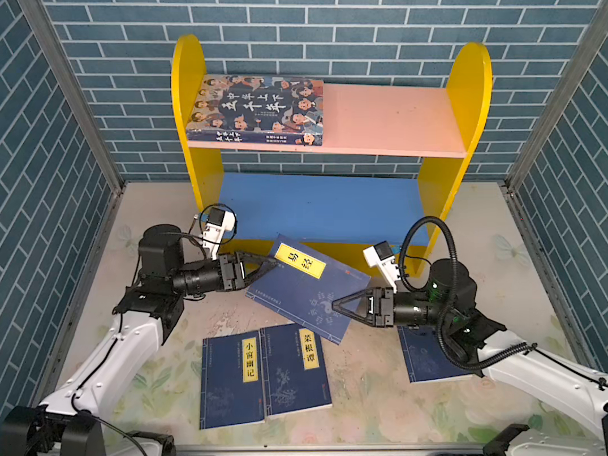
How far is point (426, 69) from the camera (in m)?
1.005
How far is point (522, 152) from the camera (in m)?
1.203
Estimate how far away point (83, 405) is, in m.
0.438
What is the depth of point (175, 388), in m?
0.861
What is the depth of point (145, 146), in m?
1.189
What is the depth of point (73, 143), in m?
1.072
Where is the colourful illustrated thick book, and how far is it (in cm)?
(223, 110), 75.7 cm
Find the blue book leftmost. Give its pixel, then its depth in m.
(232, 387), 0.852 m
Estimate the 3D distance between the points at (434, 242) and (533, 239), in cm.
43.8
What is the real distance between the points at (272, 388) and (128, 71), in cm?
81.0
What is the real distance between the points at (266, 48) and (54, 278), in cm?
72.9
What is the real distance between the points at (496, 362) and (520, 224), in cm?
72.4
